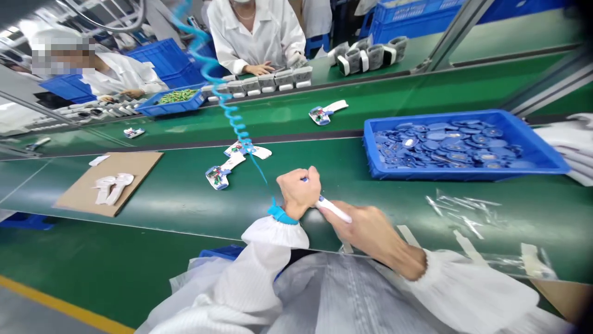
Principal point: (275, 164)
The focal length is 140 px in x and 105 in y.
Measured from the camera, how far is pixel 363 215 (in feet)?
0.719

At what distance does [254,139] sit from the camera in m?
0.486

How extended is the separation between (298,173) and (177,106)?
789 millimetres

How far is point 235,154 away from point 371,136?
0.370 m

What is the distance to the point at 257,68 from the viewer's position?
2.623 ft

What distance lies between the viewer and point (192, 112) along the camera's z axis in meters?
0.819

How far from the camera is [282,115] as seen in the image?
3.604 ft

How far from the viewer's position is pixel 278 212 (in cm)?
26.3

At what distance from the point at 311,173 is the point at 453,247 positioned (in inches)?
11.16

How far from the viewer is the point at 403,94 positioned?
1.978 ft

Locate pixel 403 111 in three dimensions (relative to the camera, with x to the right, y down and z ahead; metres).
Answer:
(0.605, -0.337, 0.686)

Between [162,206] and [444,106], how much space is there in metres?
1.244

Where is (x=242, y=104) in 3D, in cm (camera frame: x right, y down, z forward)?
(-19.1, -44.4, 79.8)

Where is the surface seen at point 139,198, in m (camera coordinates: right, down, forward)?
(-0.458, 0.150, 0.480)

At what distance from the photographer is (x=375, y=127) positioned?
35.5 centimetres

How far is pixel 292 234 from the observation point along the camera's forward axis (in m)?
0.234
